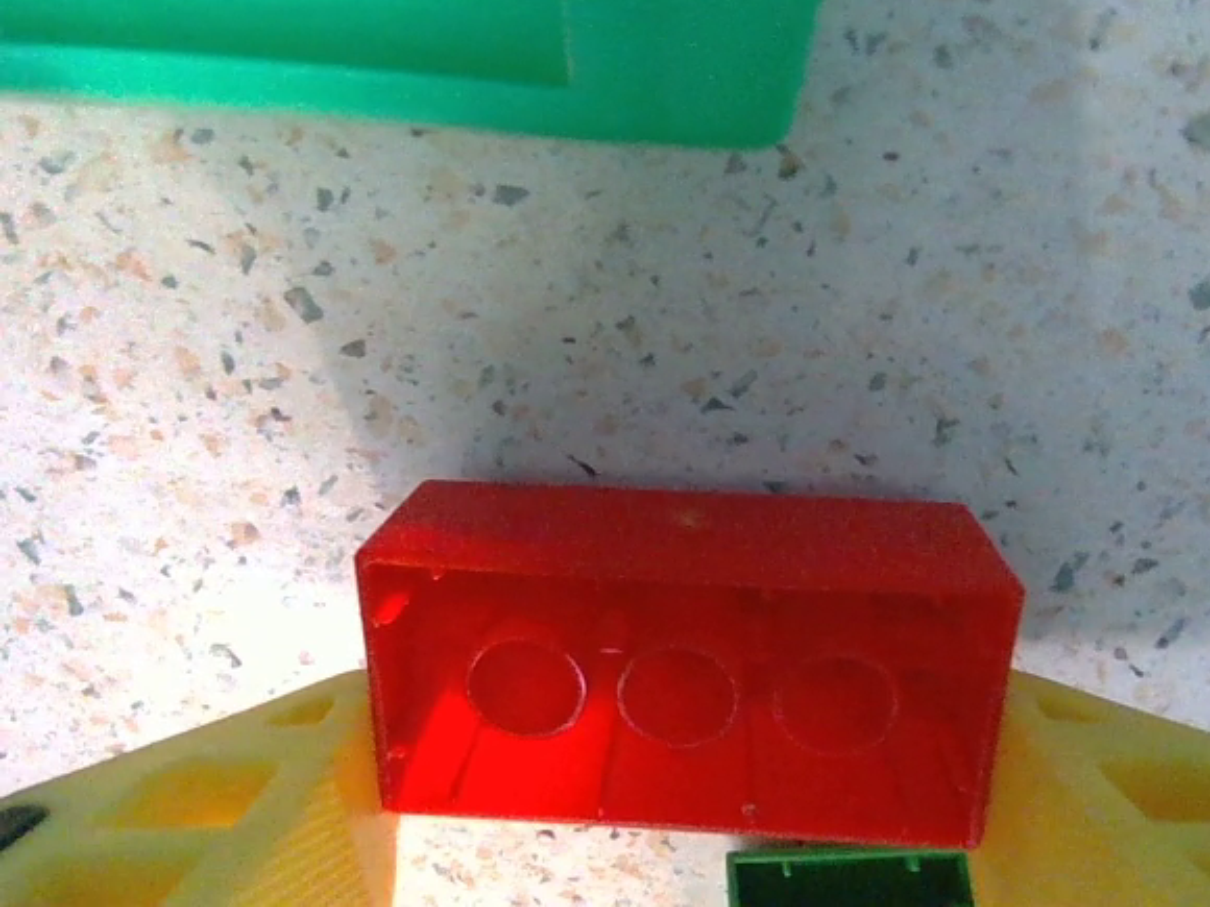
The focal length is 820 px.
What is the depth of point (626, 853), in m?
0.118
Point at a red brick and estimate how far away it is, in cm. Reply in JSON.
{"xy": [689, 659], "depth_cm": 8.1}
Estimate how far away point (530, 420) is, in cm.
9.8
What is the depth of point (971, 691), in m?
0.079
